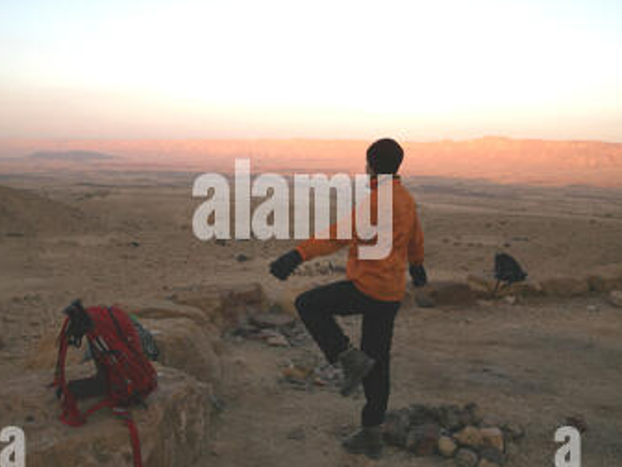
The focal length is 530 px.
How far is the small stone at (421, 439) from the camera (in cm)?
400.8
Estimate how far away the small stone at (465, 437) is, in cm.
404.7
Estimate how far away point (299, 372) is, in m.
5.746
